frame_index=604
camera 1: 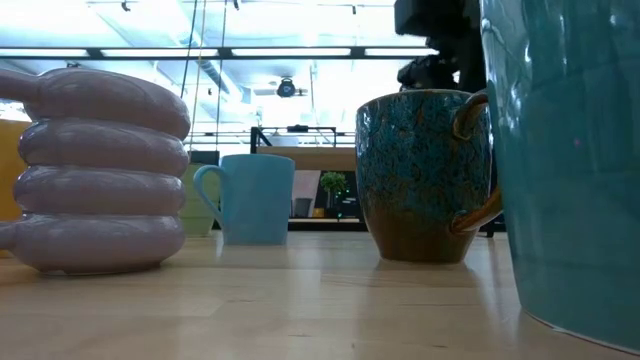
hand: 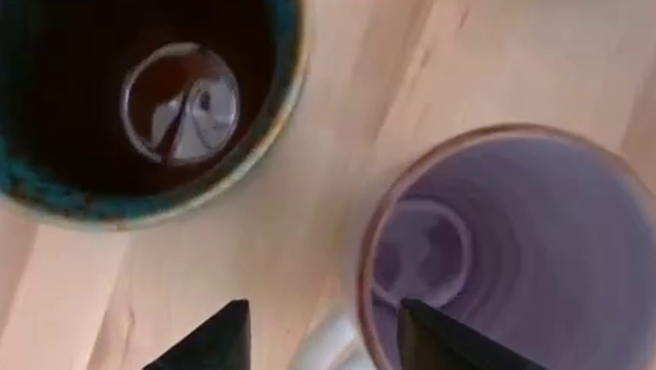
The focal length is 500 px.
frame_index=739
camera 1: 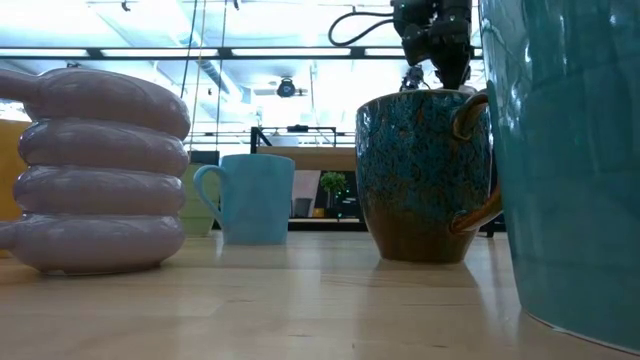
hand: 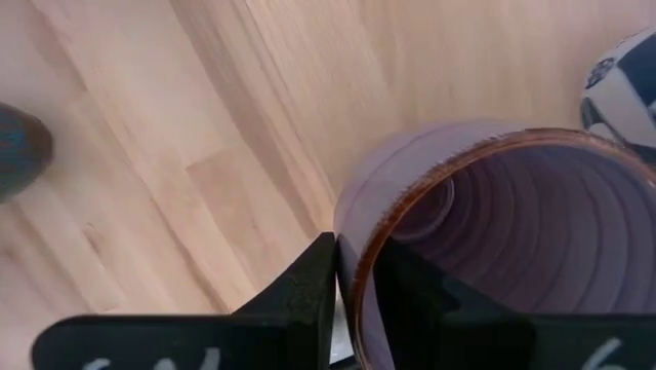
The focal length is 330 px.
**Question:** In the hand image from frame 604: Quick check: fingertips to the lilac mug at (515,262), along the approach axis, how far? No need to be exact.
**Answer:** 3 inches

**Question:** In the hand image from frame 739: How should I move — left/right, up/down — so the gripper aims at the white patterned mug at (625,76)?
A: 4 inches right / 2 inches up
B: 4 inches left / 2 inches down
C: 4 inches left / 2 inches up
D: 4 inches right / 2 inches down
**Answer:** A

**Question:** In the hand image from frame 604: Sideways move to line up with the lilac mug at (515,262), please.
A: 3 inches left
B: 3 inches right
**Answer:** B

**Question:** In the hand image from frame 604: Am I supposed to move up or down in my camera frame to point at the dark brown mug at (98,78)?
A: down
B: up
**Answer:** B

